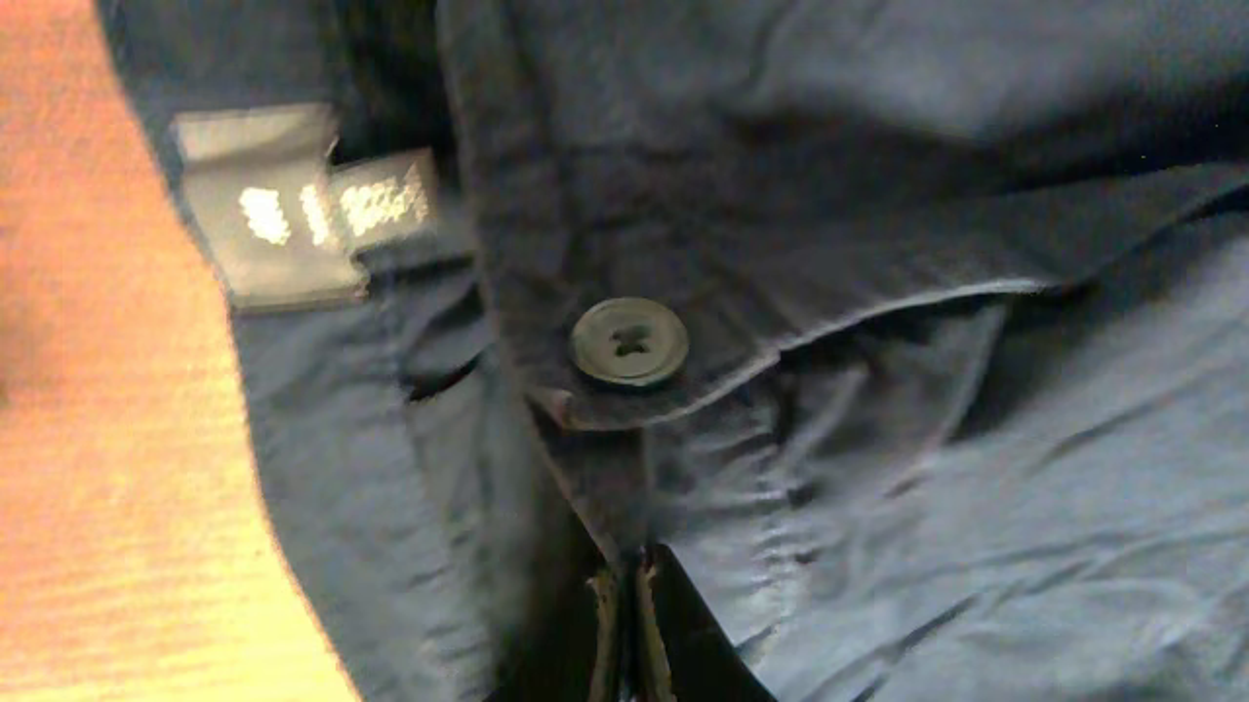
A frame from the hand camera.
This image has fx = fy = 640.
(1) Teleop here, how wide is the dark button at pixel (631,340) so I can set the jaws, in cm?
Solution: Somewhere near 2.7 cm.
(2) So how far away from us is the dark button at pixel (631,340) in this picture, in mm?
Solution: The dark button at pixel (631,340) sits about 150 mm away.
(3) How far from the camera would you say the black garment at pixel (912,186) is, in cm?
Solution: The depth is 16.0 cm.
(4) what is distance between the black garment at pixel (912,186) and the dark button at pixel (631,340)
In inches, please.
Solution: Just about 3.2 in.
